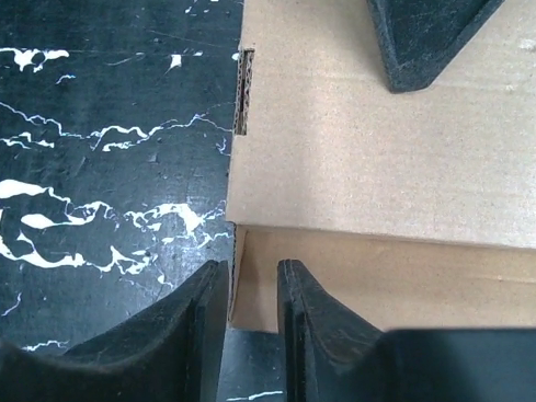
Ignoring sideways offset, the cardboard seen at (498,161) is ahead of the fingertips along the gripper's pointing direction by 2.2 cm.
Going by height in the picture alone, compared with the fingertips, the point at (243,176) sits higher.
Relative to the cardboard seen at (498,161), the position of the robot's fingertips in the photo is lower.
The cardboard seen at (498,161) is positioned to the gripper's right.
